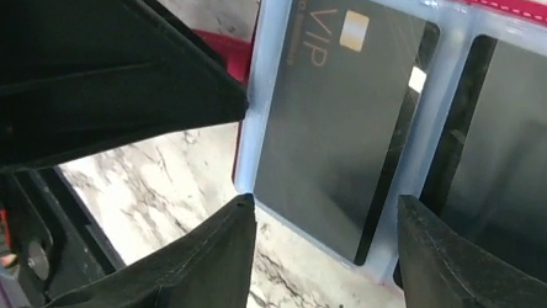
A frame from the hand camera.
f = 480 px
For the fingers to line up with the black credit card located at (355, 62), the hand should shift 10 mm to the right.
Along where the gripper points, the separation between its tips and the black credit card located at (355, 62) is 35 mm.
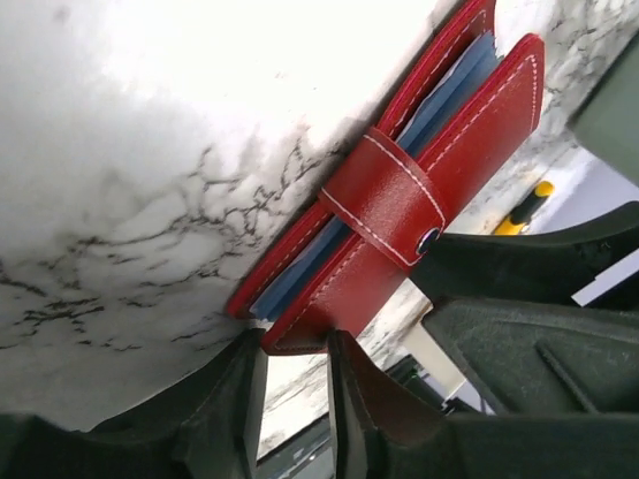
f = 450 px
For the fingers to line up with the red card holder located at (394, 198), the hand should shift 26 mm to the right.
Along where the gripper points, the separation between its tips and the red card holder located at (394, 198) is 5 mm.
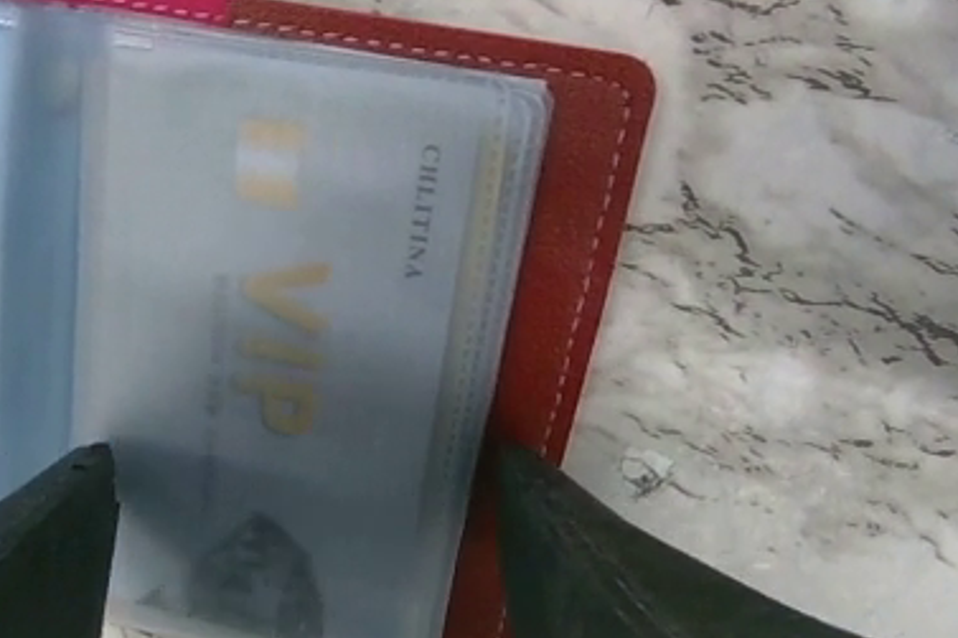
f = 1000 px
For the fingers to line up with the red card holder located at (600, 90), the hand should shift 41 mm to the right.
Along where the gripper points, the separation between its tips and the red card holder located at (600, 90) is 30 mm.
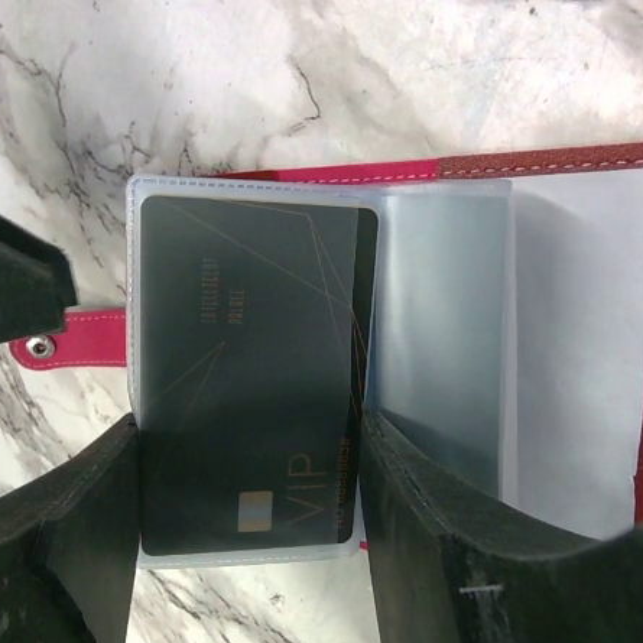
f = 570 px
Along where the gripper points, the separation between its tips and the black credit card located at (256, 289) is 11 mm.
